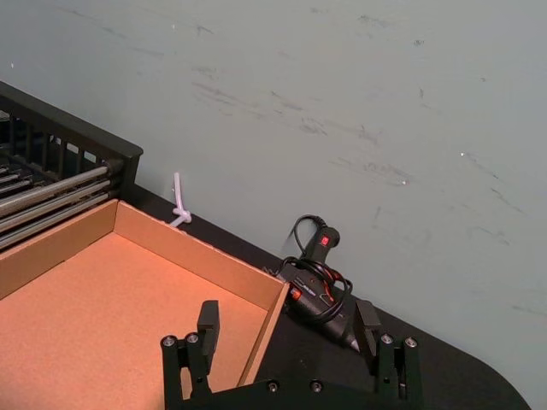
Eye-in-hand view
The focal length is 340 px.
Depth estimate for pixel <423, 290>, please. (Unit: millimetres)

405 mm

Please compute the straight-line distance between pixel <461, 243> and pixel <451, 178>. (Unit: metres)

0.076 m

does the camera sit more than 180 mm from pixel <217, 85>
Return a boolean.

true

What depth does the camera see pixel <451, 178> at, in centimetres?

35.4 cm

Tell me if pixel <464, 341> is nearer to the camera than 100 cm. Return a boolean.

true

